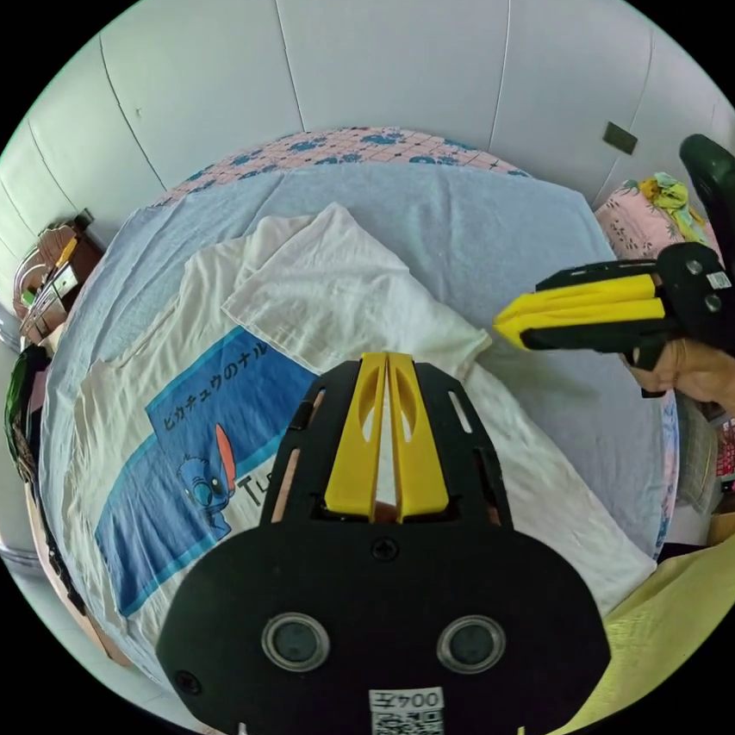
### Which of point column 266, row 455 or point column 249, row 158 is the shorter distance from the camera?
Point column 266, row 455

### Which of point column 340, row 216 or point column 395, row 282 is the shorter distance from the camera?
Point column 395, row 282

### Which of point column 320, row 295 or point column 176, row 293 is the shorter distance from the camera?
Point column 320, row 295

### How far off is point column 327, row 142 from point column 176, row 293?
Approx. 597mm

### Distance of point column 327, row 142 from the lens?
Approx. 525mm

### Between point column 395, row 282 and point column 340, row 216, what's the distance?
Approx. 159mm

